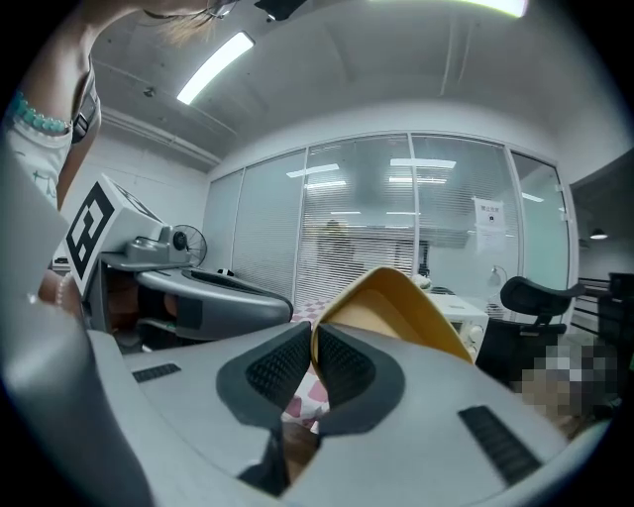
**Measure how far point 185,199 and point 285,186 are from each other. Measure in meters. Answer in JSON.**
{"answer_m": 2.10}

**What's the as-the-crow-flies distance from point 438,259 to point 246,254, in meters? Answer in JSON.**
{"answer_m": 2.04}

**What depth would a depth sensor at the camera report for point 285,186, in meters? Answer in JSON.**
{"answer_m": 1.61}

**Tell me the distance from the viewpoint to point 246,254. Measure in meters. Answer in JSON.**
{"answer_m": 1.82}

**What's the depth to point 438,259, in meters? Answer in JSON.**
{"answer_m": 0.98}

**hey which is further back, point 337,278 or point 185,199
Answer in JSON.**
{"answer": "point 185,199"}

